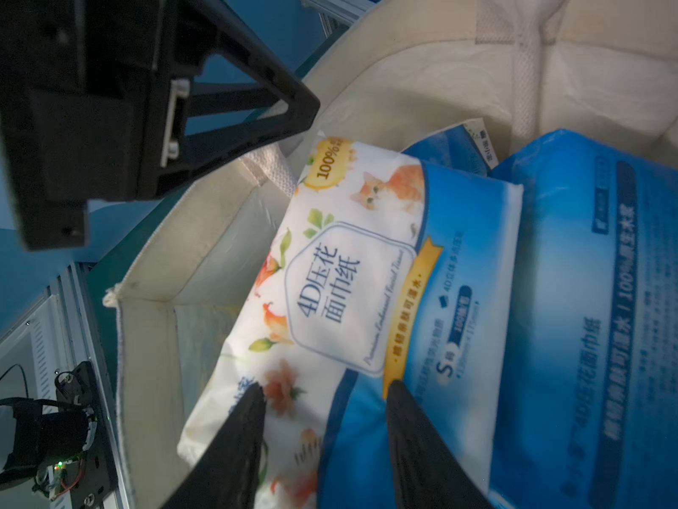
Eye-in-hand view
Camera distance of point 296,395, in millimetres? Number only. 96
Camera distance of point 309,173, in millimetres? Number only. 123
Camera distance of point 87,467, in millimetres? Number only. 393
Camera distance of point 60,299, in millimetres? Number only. 562
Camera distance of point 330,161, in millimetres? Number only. 123
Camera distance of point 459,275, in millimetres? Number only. 109
